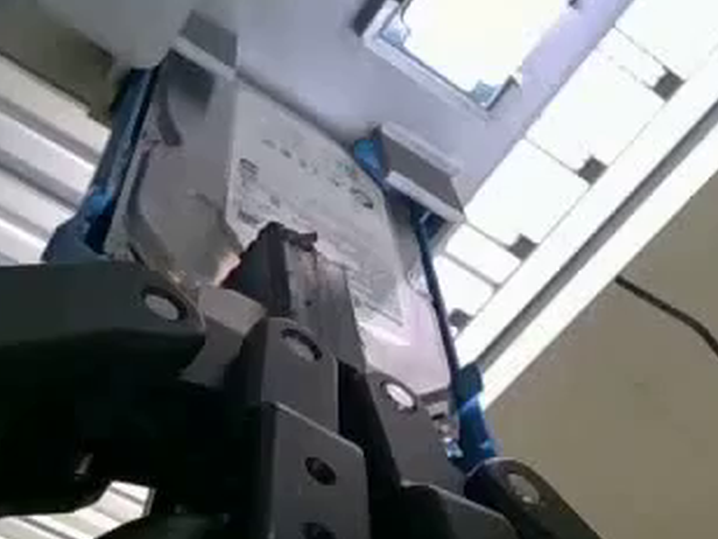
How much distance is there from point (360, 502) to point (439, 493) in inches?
0.48

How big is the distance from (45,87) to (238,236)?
14.2 centimetres

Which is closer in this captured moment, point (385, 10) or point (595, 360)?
point (385, 10)

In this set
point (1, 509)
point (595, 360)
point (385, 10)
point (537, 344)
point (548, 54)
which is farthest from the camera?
point (595, 360)

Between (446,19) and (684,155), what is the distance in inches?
4.63

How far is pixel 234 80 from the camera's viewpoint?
1.011ft

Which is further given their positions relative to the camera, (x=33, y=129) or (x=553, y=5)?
(x=33, y=129)

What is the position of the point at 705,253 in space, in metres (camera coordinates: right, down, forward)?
(0.486, -0.021, 1.359)

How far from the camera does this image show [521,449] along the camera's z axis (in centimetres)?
150.9

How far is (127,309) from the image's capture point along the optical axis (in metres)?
0.100

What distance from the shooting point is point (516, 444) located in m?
1.502

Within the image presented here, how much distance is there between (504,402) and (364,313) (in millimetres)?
1256

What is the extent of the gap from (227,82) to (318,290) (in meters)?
0.170

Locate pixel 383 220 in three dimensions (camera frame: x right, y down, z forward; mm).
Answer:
(7, -15, 299)

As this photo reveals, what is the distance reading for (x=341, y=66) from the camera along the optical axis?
32.8 cm

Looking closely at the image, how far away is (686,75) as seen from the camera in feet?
1.161

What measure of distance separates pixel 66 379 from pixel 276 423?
0.071 ft

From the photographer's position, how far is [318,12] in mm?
318

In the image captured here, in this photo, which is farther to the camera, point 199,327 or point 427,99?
point 427,99

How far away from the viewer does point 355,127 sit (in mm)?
339

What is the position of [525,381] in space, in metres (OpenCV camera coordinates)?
(0.254, 0.174, 1.440)

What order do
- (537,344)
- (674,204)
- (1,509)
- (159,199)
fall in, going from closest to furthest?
(1,509) → (159,199) → (674,204) → (537,344)

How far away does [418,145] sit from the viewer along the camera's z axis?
0.343m
